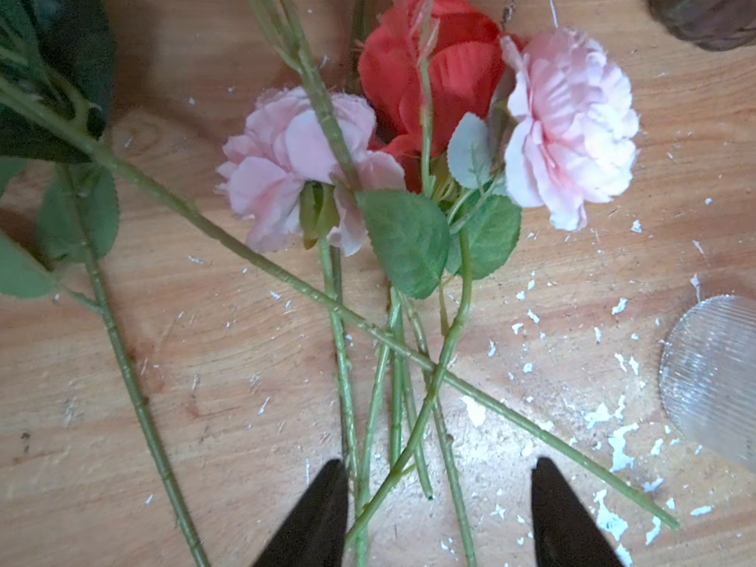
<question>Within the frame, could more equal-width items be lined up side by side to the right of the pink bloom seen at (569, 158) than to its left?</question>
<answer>no</answer>
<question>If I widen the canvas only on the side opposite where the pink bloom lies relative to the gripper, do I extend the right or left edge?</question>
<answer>left</answer>
